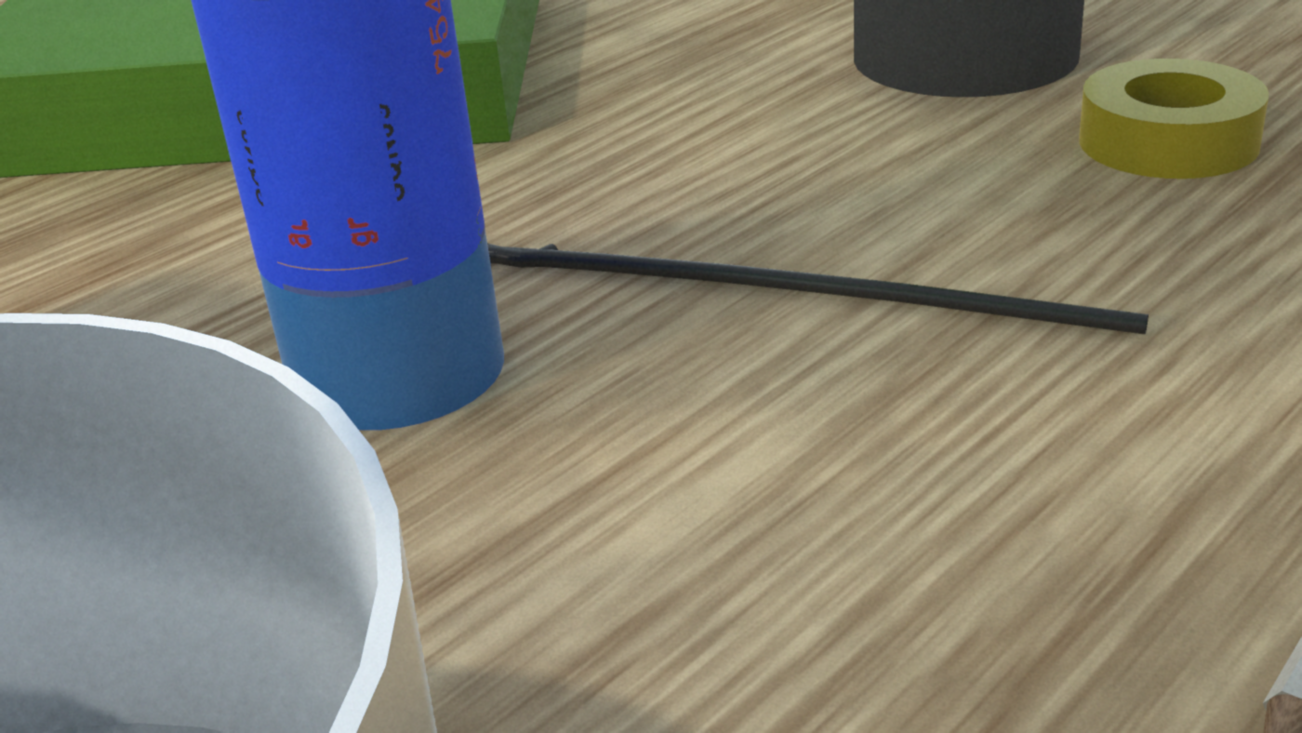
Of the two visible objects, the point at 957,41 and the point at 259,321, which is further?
the point at 957,41

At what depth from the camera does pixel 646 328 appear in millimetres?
412

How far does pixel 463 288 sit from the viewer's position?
371mm

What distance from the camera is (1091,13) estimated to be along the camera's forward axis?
0.605 m

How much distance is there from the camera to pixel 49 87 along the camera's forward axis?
524 millimetres

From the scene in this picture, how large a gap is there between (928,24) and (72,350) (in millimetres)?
370

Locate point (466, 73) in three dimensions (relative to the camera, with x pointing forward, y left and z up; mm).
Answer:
(521, 67, 105)

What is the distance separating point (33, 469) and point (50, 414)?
13mm

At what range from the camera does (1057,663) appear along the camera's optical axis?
0.288 m

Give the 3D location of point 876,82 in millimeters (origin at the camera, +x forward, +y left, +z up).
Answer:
(558, -87, 110)

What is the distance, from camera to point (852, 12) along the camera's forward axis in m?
0.629

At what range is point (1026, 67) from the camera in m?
0.534

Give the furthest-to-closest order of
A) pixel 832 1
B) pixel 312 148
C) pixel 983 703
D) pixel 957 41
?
pixel 832 1, pixel 957 41, pixel 312 148, pixel 983 703

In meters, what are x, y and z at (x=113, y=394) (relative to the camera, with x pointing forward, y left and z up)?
(0.245, 0.091, -0.005)

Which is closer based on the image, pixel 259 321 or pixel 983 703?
pixel 983 703

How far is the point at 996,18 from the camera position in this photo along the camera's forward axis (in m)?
0.522

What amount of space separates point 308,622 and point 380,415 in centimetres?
13.0

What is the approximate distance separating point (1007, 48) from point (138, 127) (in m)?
0.321

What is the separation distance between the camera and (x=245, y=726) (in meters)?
0.280

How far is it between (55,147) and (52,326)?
32.8cm

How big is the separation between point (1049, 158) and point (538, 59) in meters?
0.226

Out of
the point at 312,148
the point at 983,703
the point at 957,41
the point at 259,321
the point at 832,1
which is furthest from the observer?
the point at 832,1
